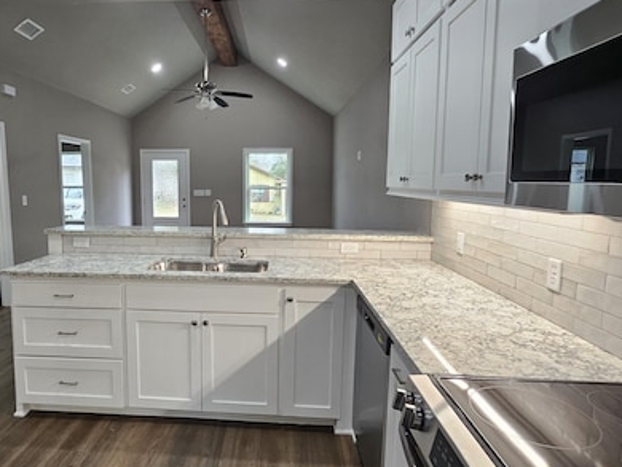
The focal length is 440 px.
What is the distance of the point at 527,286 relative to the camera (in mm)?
1846

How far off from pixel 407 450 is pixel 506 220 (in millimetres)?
1180

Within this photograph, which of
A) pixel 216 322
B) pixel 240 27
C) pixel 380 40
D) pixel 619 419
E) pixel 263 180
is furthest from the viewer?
pixel 263 180

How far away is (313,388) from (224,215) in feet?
3.72

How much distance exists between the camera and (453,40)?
1.77m

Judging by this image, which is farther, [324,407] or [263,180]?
[263,180]

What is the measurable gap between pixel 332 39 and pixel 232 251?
2.73 m

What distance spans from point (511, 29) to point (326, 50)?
12.5ft

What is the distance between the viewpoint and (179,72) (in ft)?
24.0

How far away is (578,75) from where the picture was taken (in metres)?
0.94

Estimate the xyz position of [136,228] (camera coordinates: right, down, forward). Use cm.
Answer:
(-125, -3, 297)

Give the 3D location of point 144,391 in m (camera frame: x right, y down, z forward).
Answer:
(-0.94, 0.88, 2.33)

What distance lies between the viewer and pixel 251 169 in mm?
8214

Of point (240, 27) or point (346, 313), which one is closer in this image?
point (346, 313)

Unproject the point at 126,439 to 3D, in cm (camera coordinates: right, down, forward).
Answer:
(-100, 110, 223)

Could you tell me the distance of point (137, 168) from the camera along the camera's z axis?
26.5 ft

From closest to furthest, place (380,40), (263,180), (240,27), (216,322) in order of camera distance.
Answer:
(216,322) < (380,40) < (240,27) < (263,180)

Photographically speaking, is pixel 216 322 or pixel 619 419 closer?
pixel 619 419

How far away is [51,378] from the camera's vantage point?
2.30 m

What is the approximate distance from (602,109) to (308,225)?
292 inches

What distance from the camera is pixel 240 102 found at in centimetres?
794

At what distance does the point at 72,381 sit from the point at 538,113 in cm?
248

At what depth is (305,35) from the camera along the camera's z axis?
4798 mm
